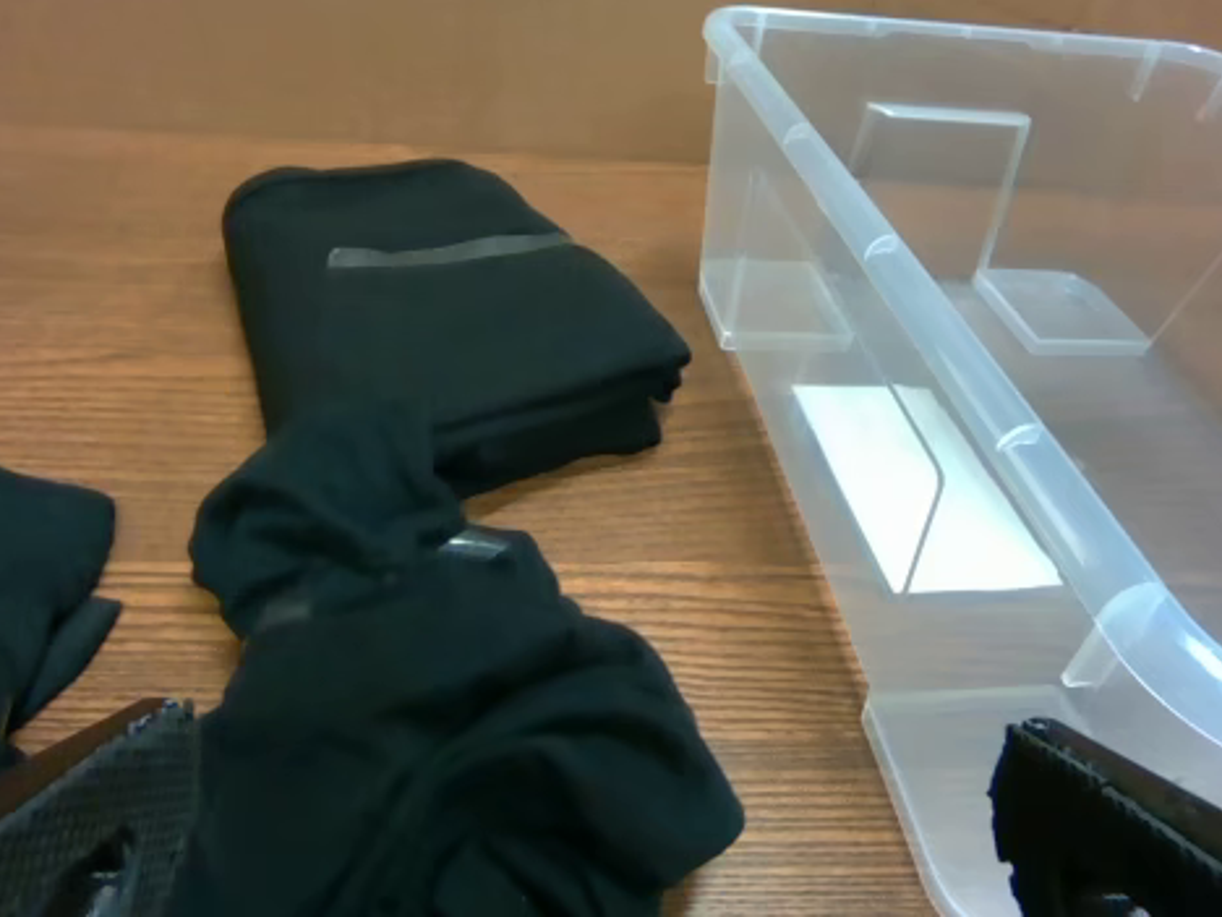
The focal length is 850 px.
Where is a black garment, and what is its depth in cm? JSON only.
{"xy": [492, 327], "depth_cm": 33.4}
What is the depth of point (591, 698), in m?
0.202
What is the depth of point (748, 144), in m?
0.343
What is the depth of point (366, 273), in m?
0.360
